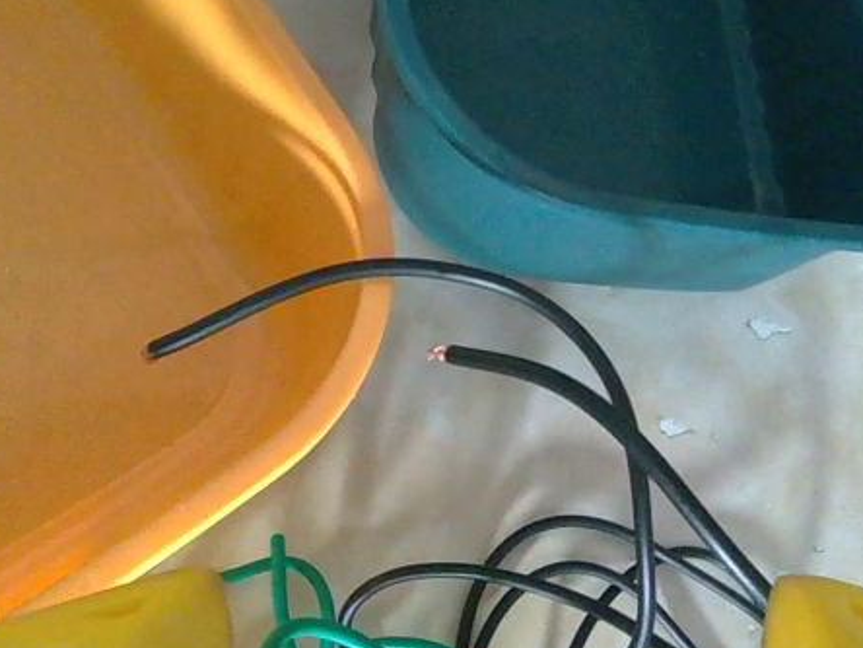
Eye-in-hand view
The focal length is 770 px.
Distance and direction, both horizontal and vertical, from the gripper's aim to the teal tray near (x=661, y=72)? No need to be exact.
Approximately 57 mm right and 37 mm up.

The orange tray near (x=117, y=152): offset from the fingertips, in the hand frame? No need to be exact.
I'd say 95 mm left, 29 mm up and 121 mm forward.

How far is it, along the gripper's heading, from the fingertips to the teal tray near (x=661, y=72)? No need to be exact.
Approx. 210 mm.

